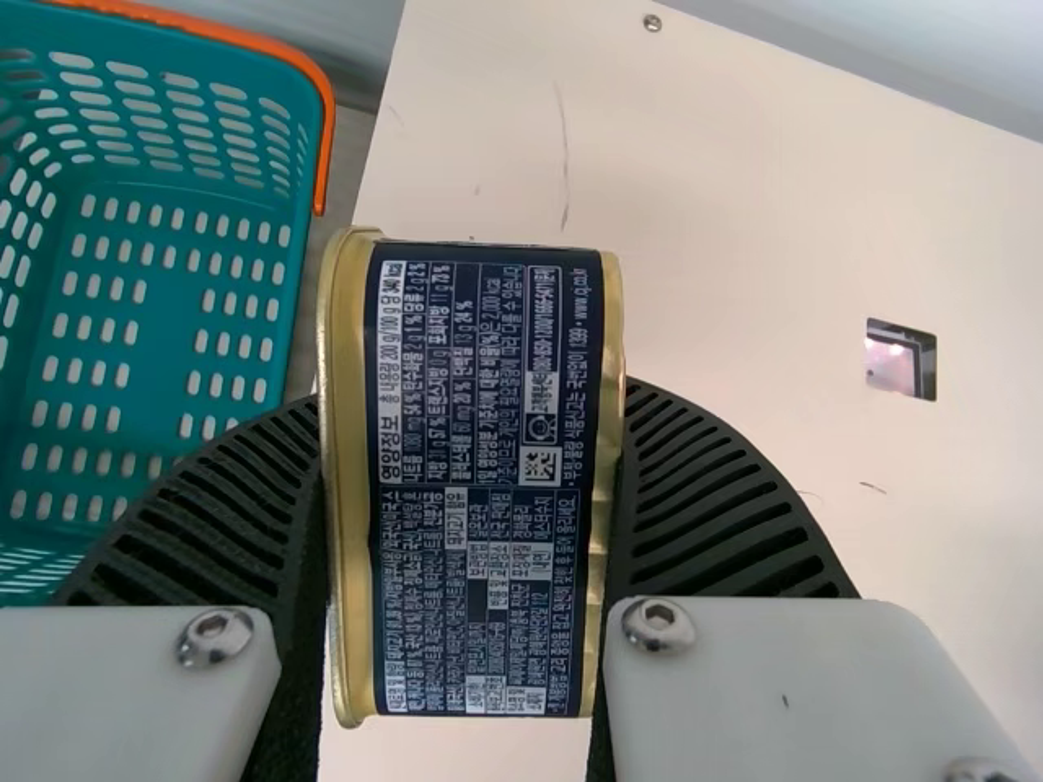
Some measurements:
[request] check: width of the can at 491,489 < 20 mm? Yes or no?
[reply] no
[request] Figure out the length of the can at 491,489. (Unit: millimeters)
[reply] approx. 82 mm
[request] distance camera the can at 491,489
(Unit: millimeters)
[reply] approx. 104 mm
